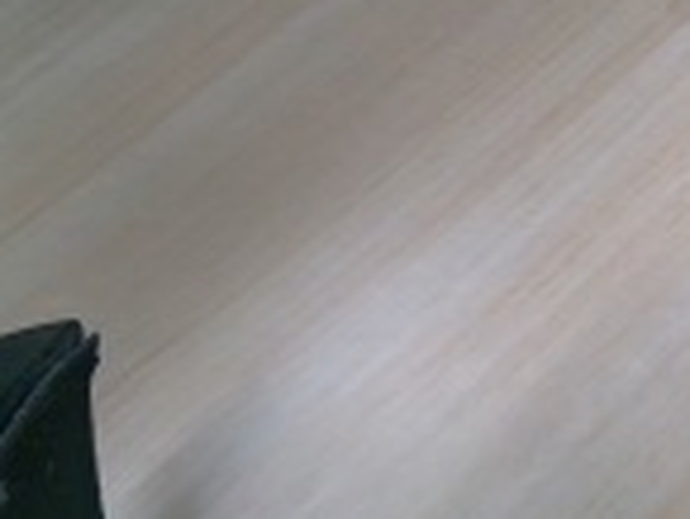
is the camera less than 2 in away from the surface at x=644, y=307 no
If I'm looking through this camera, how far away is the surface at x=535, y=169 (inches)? 5.6 in.
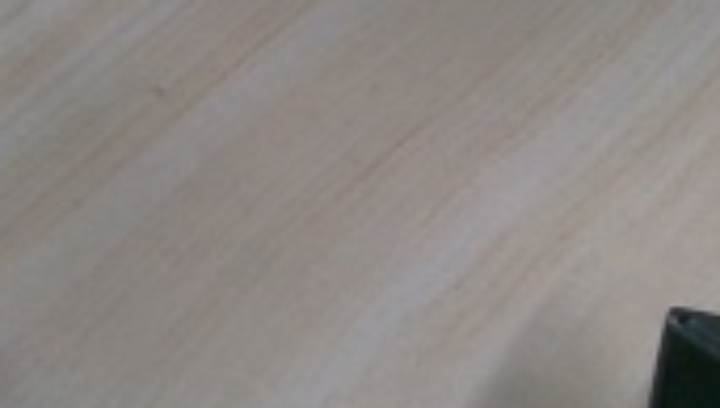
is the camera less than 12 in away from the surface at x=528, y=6 yes
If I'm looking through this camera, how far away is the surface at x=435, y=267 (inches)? 4.8 in.
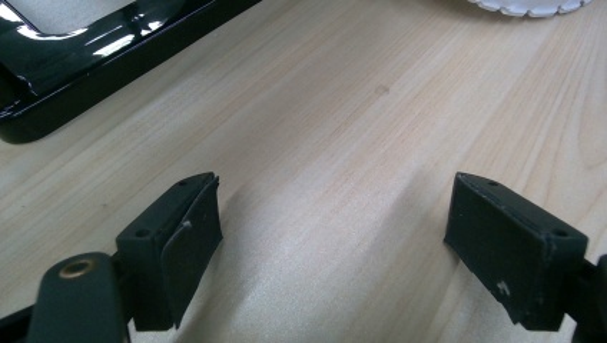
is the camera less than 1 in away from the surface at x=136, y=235 no
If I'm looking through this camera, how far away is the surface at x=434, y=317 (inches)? 3.7 in.
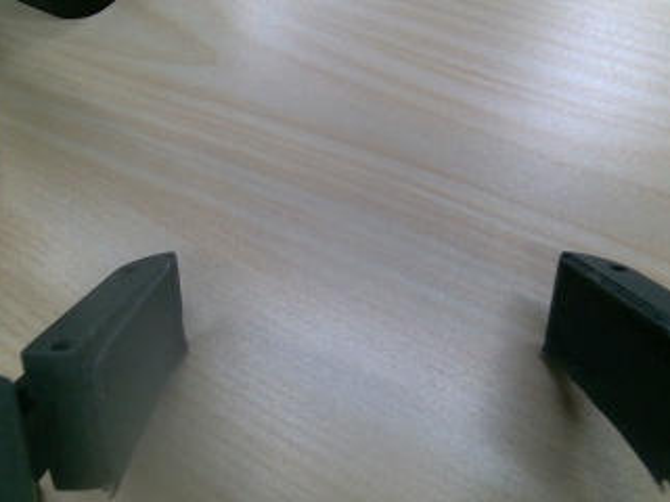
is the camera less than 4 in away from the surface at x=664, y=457 yes
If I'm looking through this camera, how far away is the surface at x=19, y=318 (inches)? 4.1 in.
